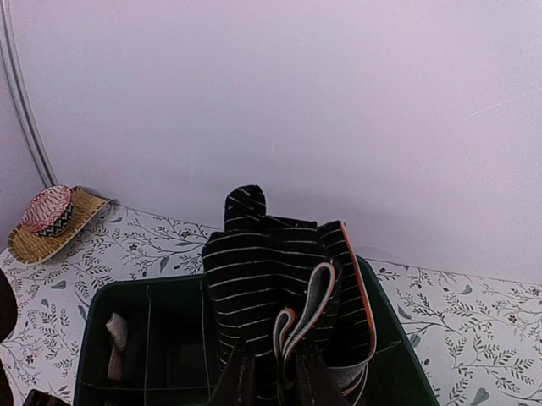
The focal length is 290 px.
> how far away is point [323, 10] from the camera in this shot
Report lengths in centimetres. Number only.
24.6
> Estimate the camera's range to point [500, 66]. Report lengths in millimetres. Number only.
214
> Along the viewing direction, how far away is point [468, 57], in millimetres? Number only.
224
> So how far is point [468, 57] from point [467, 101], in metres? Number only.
0.049
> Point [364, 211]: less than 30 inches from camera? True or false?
true
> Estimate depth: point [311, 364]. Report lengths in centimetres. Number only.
7.0
